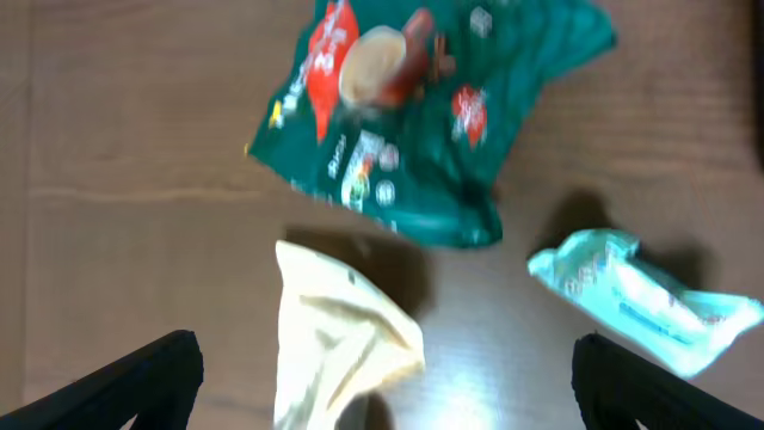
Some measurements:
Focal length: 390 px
Is the arm lined up on the green Nescafe bag at (399, 108), give or take 5 centimeters? True or false?
True.
How far should the end effector advance along its axis to be level with the light blue wipes packet at (685, 323)?
11.3 centimeters.
Looking at this frame, how far are the fingertips from the beige pouch at (351, 348)?
20.3 centimeters.
distance left right from fingers to the light blue wipes packet at (685, 323)?
18.6 centimeters right.
